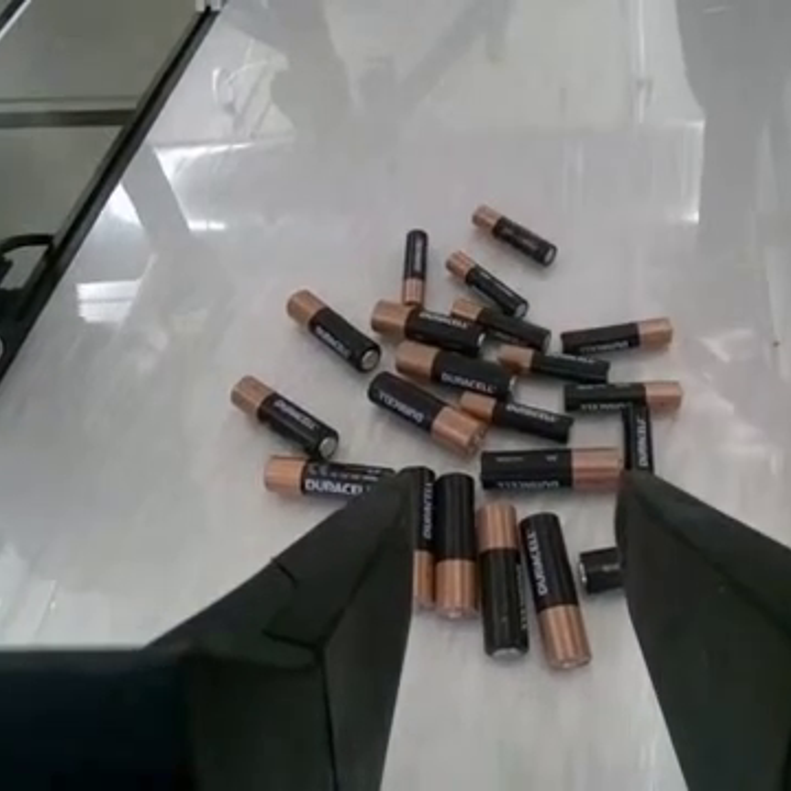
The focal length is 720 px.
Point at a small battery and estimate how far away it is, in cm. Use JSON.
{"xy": [640, 332], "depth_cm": 27.8}
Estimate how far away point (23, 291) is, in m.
0.351
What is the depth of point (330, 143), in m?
0.388
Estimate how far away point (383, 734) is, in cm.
8.4
